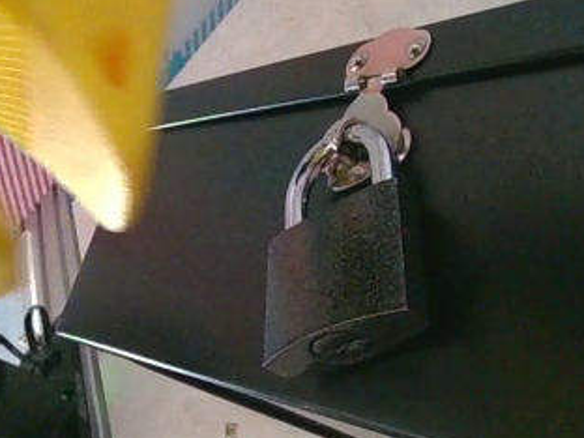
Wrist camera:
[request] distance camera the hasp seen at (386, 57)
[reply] 6.6in from the camera.
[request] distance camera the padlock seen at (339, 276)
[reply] 5.2in from the camera.
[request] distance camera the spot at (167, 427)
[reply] 17.7in from the camera.
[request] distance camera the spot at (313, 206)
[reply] 6.3in from the camera.
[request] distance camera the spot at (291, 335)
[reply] 5.2in from the camera.
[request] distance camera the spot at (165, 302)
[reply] 7.5in from the camera.
